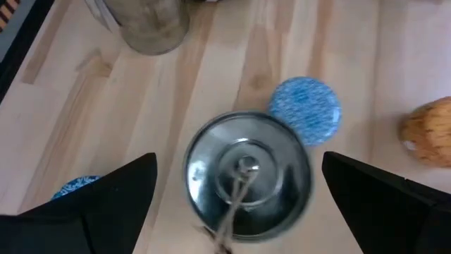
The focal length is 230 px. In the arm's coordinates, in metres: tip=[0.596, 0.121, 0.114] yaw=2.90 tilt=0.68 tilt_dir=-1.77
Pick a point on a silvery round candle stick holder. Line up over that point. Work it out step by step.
Silvery round candle stick holder: pixel (248, 185)
Where the gripper would land: (244, 171)
Offset right in the image ≈ 0.003 m
Offset up in the image ≈ -0.008 m
Image right, in the arm's axes = (cos(yaw), sin(yaw)) = (cos(2.90), sin(2.90)) = (-0.971, 0.239)
Image up, in the arm's axes = (-sin(yaw), cos(yaw)) = (-0.239, -0.971)
Move = offset right × image right + offset up × image up = 0.003 × (-0.971, 0.239) + (-0.008) × (-0.239, -0.971) = (-0.001, 0.008) m
Target = tip + move = (0.596, 0.121) + (-0.001, 0.008) = (0.595, 0.129) m
Length of the move = √((-0.001)² + 0.008²) = 0.008 m
Lined up to begin with (within 0.02 m)? 0.008 < 0.02, so yes
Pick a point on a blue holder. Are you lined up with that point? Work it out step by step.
Blue holder: pixel (304, 106)
Where the gripper would land: (244, 171)
Offset right in the image ≈ 0.053 m
Offset up in the image ≈ 0.059 m
Image right, in the arm's axes = (cos(yaw), sin(yaw)) = (cos(2.90), sin(2.90)) = (-0.971, 0.239)
Image up, in the arm's axes = (-sin(yaw), cos(yaw)) = (-0.239, -0.971)
Move = offset right × image right + offset up × image up = 0.053 × (-0.971, 0.239) + 0.059 × (-0.239, -0.971) = (-0.066, -0.045) m
Target = tip + move = (0.596, 0.121) + (-0.066, -0.045) = (0.530, 0.076) m
Length of the move = √((-0.066)² + (-0.045)²) = 0.080 m
Lined up (within 0.02 m)? 0.080 ≥ 0.02, so no
